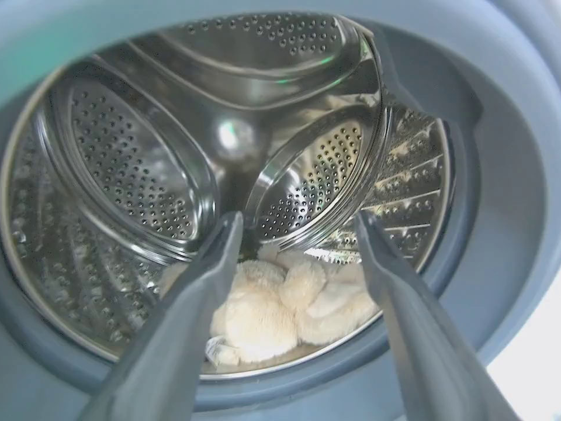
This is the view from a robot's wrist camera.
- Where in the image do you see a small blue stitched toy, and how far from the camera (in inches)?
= No small blue stitched toy in this image.
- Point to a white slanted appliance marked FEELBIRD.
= Not visible.
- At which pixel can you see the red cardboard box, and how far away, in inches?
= No red cardboard box in view.
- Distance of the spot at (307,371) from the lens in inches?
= 10.9
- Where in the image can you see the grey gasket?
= (516,204)
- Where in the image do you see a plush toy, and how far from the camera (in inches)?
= (278,310), 12.2 in
